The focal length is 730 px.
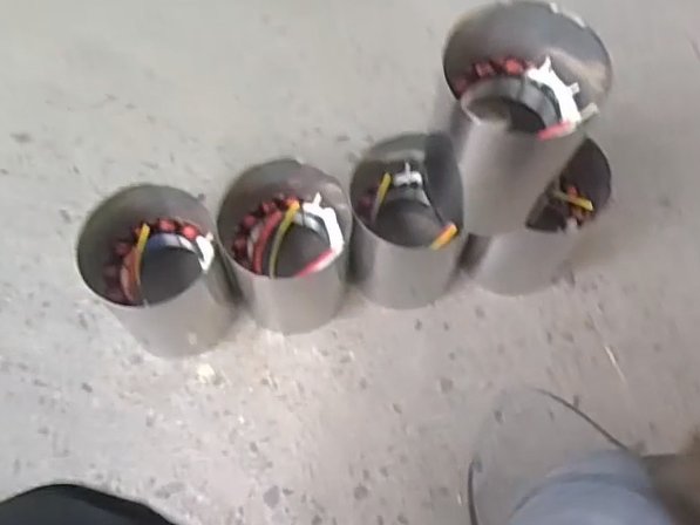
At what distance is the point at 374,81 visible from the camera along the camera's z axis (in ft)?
2.948

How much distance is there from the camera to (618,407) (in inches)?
29.57

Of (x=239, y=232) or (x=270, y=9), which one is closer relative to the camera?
(x=239, y=232)

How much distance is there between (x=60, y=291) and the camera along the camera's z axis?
0.779m

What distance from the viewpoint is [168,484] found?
0.704 meters

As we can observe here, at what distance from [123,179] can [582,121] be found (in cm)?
51.8

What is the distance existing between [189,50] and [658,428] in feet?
2.278

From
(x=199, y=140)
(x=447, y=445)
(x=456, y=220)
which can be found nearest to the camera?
(x=456, y=220)

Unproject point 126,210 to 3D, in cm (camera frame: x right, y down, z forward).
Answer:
(-20.1, -4.7, 65.1)

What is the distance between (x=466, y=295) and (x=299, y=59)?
366 millimetres

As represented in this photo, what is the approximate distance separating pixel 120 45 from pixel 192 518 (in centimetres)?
57.6

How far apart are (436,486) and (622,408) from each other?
0.694 ft

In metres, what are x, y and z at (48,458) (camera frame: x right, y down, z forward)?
(-0.296, 0.193, 0.713)

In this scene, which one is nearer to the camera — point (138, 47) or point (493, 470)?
point (493, 470)

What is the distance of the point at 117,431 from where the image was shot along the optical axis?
72.7cm

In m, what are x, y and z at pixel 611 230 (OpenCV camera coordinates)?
(0.293, -0.036, 0.812)

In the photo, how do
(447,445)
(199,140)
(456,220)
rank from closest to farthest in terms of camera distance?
(456,220) → (447,445) → (199,140)

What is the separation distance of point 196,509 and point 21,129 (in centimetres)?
48.9

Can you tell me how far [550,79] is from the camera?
58.6 cm

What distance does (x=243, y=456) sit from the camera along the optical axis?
720mm

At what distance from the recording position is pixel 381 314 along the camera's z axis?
0.780 meters

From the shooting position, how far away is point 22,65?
89.3cm

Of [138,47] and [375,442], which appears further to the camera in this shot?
[138,47]
